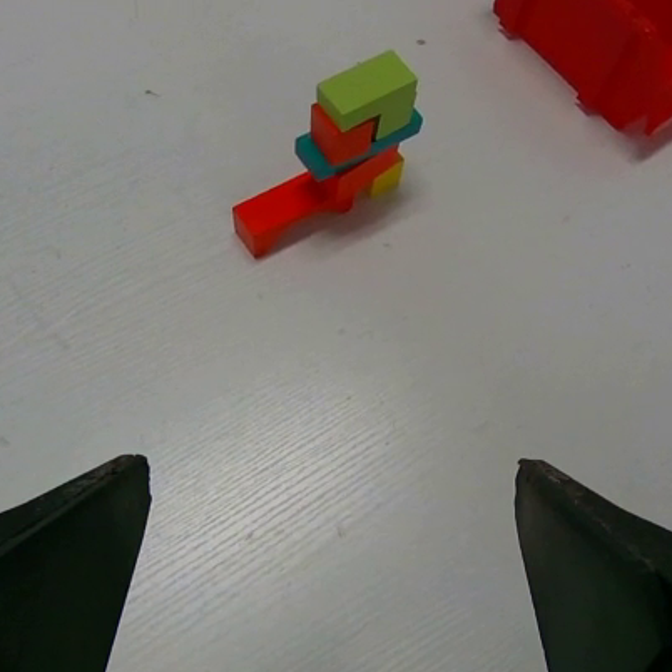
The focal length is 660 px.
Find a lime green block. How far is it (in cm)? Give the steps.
Pixel: (376, 87)
Opposite edges: (355, 65), (388, 135)
Size in pixels = √((388 - 355)² + (135 - 65)²) = 77 px
Real size ≈ 4.3 cm
Depth = focal length · real size / size in pixels = 660 · 4.3 / 77 = 36.9 cm
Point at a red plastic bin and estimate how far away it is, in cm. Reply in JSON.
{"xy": [641, 54], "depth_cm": 42.8}
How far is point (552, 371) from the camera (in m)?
0.41
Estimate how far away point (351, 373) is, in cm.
39.2
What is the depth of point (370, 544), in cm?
35.7
